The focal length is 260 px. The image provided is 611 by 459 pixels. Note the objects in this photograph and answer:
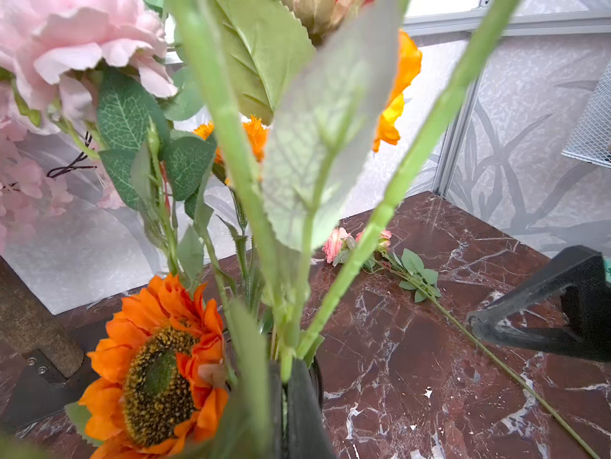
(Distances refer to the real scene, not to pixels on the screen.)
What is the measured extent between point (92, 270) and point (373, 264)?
0.570 meters

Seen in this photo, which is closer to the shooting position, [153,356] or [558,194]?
[153,356]

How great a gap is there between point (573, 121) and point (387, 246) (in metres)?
0.412

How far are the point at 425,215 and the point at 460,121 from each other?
0.245m

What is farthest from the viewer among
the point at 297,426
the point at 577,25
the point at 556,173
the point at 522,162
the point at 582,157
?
the point at 522,162

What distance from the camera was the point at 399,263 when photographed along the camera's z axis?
0.505 metres

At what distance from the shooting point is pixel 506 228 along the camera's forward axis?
2.290ft

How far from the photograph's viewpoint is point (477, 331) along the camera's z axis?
0.181 meters

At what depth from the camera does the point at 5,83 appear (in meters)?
0.142

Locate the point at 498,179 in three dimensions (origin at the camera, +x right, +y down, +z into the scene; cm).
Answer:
(48.2, -11.7, 68.5)

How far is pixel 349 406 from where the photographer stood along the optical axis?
35.5 cm

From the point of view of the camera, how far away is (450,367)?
0.395 meters

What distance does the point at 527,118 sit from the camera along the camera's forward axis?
0.599 meters

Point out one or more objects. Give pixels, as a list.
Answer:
- pink spray (335, 244)

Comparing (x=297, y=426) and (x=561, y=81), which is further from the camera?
(x=561, y=81)

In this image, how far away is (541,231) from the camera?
633 mm

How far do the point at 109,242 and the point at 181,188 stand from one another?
18.55 inches

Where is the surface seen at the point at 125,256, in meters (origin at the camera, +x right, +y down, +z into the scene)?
(-0.374, 0.052, 0.504)
